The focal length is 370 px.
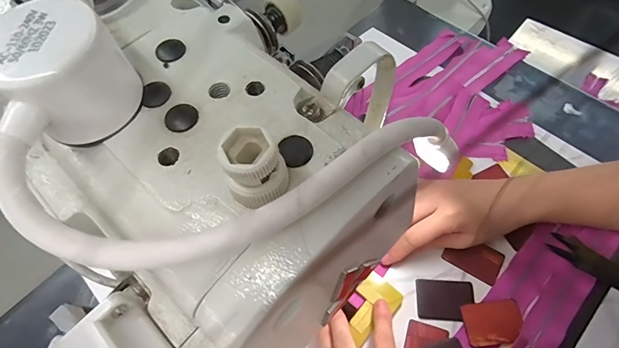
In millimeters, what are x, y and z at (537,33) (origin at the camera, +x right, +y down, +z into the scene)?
(519, -319, 855)

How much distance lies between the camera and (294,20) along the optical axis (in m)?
0.190

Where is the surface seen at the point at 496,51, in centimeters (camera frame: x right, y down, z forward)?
(23.8, -15.6, 47.9)

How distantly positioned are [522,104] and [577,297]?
8.44 inches

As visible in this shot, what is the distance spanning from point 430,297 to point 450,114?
20.4 cm

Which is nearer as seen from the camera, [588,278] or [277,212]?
[277,212]

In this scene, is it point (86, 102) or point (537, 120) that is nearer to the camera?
point (86, 102)

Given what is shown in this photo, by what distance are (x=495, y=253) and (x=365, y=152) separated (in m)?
0.306

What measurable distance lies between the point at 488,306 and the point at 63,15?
369mm

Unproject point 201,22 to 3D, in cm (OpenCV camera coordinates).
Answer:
(-4.8, -6.8, 16.7)

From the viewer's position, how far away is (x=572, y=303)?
340mm

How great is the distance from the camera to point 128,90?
0.137 meters

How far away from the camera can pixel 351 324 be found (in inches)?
13.25

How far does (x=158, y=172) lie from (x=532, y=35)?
0.978 m

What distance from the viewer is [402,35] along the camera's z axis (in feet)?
1.670

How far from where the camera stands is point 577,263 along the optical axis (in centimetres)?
35.5

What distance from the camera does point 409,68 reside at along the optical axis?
0.485m

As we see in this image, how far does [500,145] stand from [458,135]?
46mm

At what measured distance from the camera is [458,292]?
0.350 m

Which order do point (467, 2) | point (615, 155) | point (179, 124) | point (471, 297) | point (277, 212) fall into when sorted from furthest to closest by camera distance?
point (467, 2) > point (615, 155) > point (471, 297) > point (179, 124) > point (277, 212)

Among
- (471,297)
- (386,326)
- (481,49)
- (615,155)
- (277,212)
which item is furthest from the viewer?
(481,49)

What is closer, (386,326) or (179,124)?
(179,124)

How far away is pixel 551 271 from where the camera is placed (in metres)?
0.357
